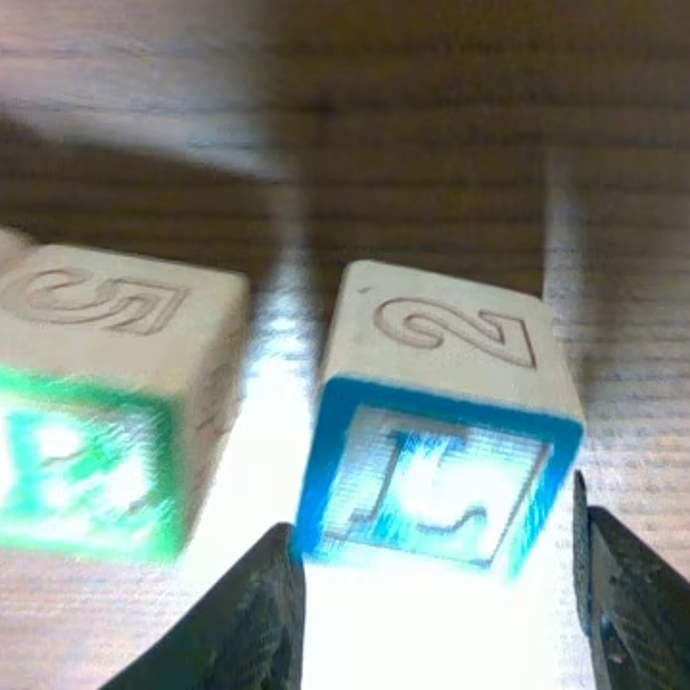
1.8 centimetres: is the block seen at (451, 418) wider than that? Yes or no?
yes
